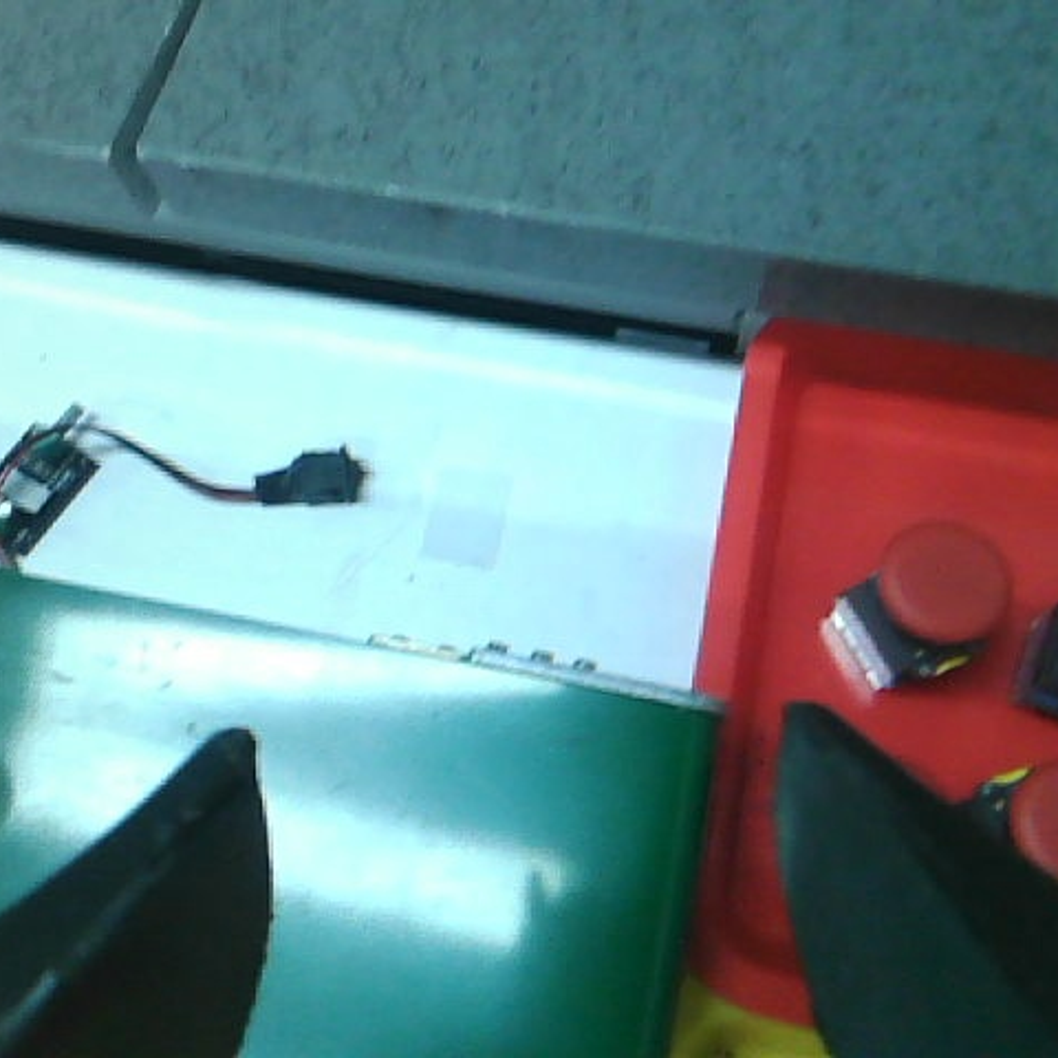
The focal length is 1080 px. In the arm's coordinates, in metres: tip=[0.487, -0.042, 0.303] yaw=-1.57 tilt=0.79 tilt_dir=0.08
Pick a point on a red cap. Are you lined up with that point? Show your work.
Red cap: at (942, 578)
Where the gripper would land if lowered straight down: (596, 926)
Offset right in the image ≈ 0.107 m
Offset up in the image ≈ 0.093 m
Image right, in the arm's axes = (cos(yaw), sin(yaw)) = (cos(-1.57), sin(-1.57)) = (0.001, -1.000)
Image up, in the arm's axes = (-sin(yaw), cos(yaw)) = (1.000, 0.001)
Move = offset right × image right + offset up × image up = 0.107 × (0.001, -1.000) + 0.093 × (1.000, 0.001) = (0.093, -0.107) m
New position = tip + move = (0.487, -0.042) + (0.093, -0.107) = (0.580, -0.149) m
Distance to move = √(0.093² + (-0.107)²) = 0.142 m
Lined up (within 0.02 m)? 0.142 ≥ 0.02, so no
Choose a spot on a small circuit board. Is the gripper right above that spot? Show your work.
Small circuit board: at (16, 505)
Where the gripper would land if lowered straight down: (596, 926)
Offset right in the image ≈ -0.222 m
Offset up in the image ≈ 0.164 m
Image right, in the arm's axes = (cos(yaw), sin(yaw)) = (cos(-1.57), sin(-1.57)) = (0.001, -1.000)
Image up, in the arm's axes = (-sin(yaw), cos(yaw)) = (1.000, 0.001)
Move = offset right × image right + offset up × image up = -0.222 × (0.001, -1.000) + 0.164 × (1.000, 0.001) = (0.164, 0.222) m
New position = tip + move = (0.487, -0.042) + (0.164, 0.222) = (0.651, 0.180) m
Distance to move = √(0.164² + 0.222²) = 0.276 m
Lined up (within 0.02 m)? 0.276 ≥ 0.02, so no
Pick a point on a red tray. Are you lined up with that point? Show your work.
Red tray: at (873, 435)
Where the gripper would land if lowered straight down: (596, 926)
Offset right in the image ≈ 0.115 m
Offset up in the image ≈ 0.179 m
Image right, in the arm's axes = (cos(yaw), sin(yaw)) = (cos(-1.57), sin(-1.57)) = (0.001, -1.000)
Image up, in the arm's axes = (-sin(yaw), cos(yaw)) = (1.000, 0.001)
Move = offset right × image right + offset up × image up = 0.115 × (0.001, -1.000) + 0.179 × (1.000, 0.001) = (0.179, -0.115) m
New position = tip + move = (0.487, -0.042) + (0.179, -0.115) = (0.666, -0.157) m
Distance to move = √(0.179² + (-0.115)²) = 0.213 m
Lined up (within 0.02 m)? 0.213 ≥ 0.02, so no
